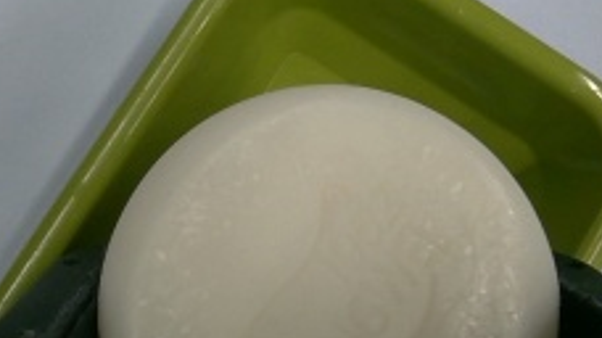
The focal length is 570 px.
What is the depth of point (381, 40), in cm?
12.6
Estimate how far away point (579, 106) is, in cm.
11.2
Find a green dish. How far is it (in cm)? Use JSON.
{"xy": [320, 9], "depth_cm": 12.7}
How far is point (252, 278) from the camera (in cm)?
7.3
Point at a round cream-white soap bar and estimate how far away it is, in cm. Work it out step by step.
Location: (331, 294)
Edge pixels: (101, 316), (555, 316)
Apparent size = 555 - 101 = 454 px
Actual size ≈ 6.0 cm
Distance from the camera = focal length × actual size / apparent size = 570 × 6.0 / 454 = 7.5 cm
